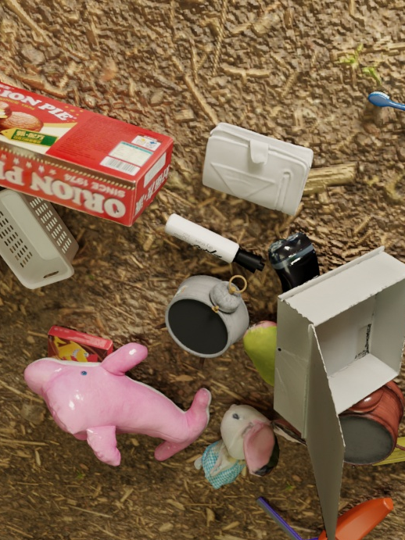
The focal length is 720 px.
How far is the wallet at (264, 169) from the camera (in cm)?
78.7
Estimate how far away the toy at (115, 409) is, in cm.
97.7
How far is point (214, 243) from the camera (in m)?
0.845
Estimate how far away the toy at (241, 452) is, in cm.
101.8
